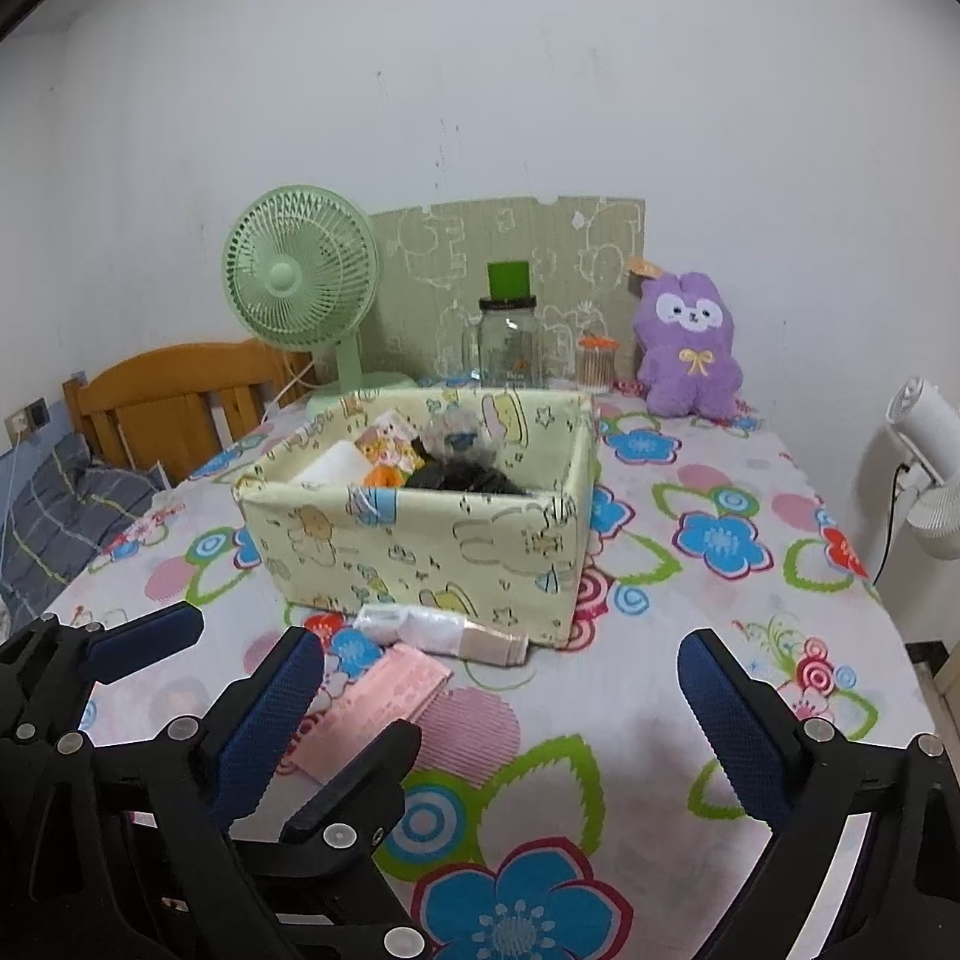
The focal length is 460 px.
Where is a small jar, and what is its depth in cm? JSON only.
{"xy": [594, 362], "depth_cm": 58.0}
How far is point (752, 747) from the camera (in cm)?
7.0
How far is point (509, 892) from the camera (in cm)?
13.4
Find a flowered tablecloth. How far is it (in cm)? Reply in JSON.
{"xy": [639, 684], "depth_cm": 22.1}
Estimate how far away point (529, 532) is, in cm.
20.2
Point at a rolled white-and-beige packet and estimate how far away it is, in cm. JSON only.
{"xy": [441, 632], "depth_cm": 22.8}
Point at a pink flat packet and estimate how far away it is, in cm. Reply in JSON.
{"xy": [379, 702], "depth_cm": 21.1}
